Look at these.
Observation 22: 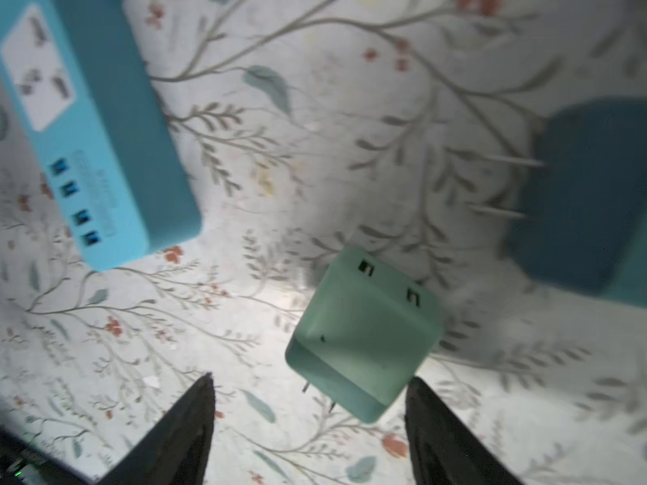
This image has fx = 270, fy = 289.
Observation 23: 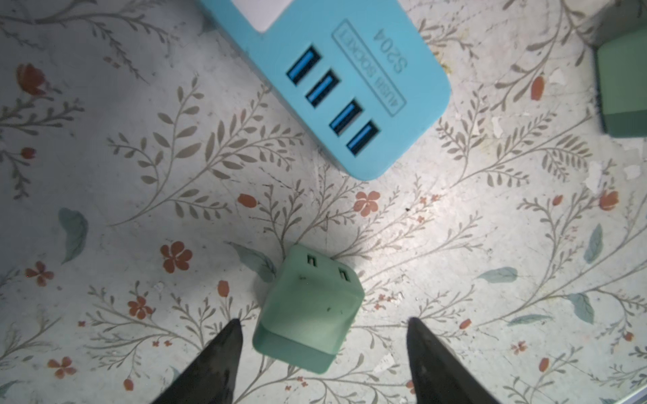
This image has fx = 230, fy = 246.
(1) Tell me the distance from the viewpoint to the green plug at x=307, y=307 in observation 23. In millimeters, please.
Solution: 104 millimetres.
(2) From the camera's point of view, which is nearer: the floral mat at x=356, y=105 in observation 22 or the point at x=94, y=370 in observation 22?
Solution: The floral mat at x=356, y=105 in observation 22.
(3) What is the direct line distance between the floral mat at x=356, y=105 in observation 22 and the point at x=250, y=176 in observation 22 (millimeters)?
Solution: 51 millimetres.
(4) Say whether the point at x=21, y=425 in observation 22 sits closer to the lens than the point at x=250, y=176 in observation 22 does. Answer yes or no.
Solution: No.
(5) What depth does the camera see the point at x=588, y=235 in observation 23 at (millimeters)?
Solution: 137 millimetres.
